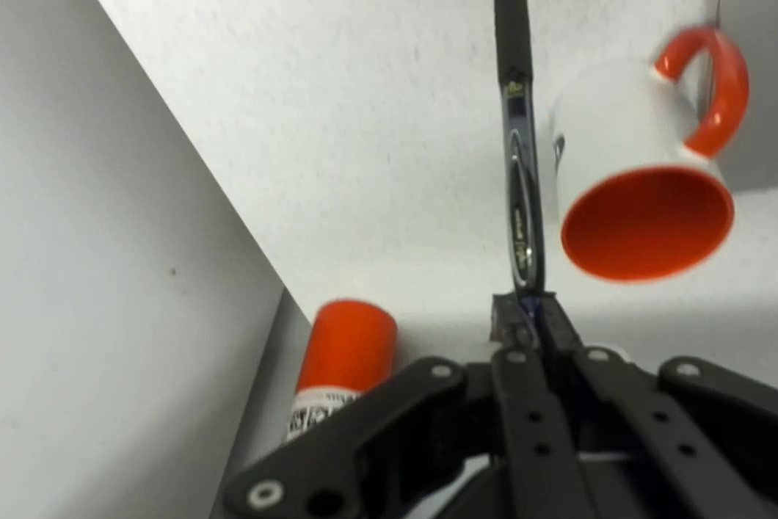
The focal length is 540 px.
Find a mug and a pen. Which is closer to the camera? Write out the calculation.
Mug: at (623, 132), depth ≈ 27.0 cm
Pen: at (521, 168), depth ≈ 16.4 cm
Compare the depths: 16.4 < 27.0
Closer: pen
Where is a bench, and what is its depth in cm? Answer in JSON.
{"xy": [392, 147], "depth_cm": 37.7}
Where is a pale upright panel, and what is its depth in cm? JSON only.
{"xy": [98, 309], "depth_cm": 38.5}
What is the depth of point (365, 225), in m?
0.438
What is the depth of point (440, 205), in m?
0.414
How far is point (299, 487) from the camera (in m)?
0.087
